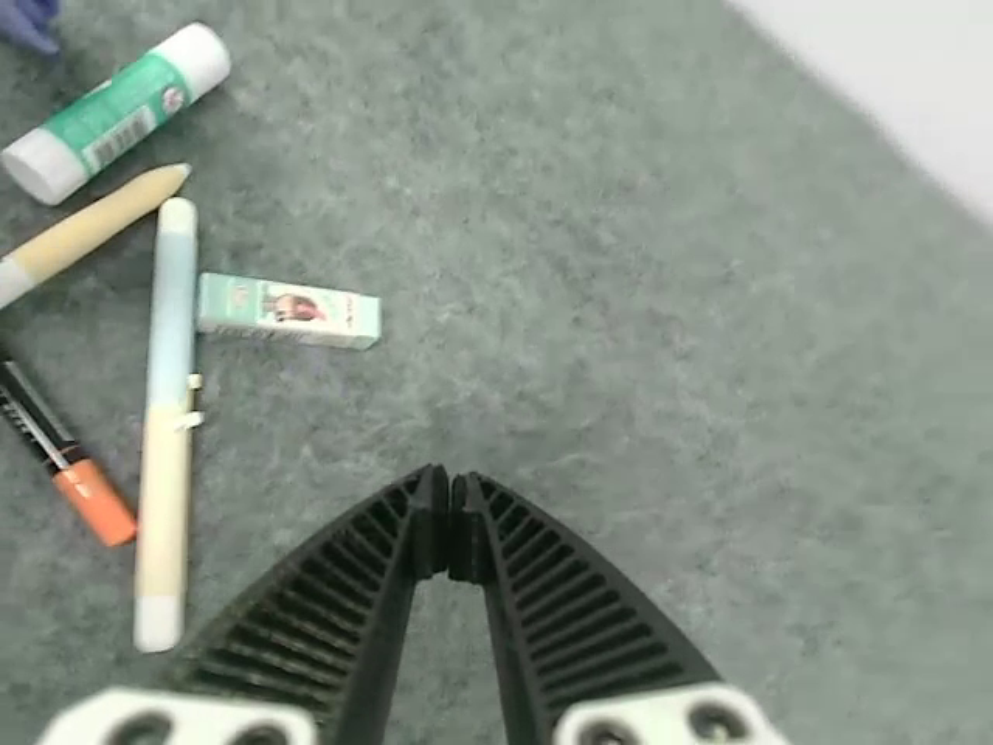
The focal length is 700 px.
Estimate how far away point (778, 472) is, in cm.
33.3
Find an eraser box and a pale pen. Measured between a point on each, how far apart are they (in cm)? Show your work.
Eraser box: pixel (287, 311), depth ≈ 22.8 cm
Pale pen: pixel (163, 421), depth ≈ 20.7 cm
Gap across the image ≈ 4.5 cm
Depth gap = 22.8 − 20.7 = 2.1 cm
Straight-line distance = √(gap across the image² + depth gap²) = √(4.5² + 2.1²) = 5.0 cm
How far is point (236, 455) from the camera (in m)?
0.221
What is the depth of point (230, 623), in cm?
8.7
